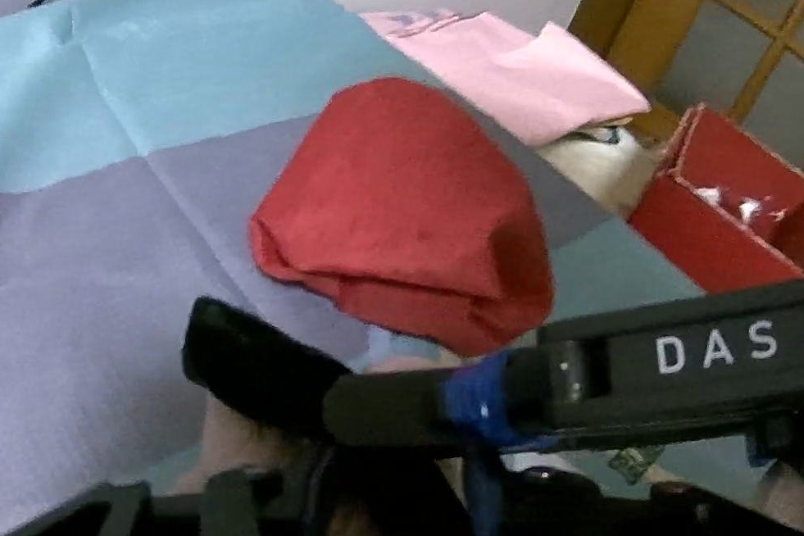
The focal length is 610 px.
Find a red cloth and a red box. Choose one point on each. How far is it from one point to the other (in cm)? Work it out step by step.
Red cloth: pixel (396, 210), depth ≈ 23.4 cm
Red box: pixel (742, 233), depth ≈ 44.4 cm
Difference in the image plane ≈ 26.9 cm
Depth difference = 44.4 - 23.4 = 21.0 cm
Straight-line distance = √(difference in the image plane² + depth difference²) = √(26.9² + 21.0²) = 34.1 cm
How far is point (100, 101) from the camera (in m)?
0.316
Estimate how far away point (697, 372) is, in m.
0.079
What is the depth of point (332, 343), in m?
0.253
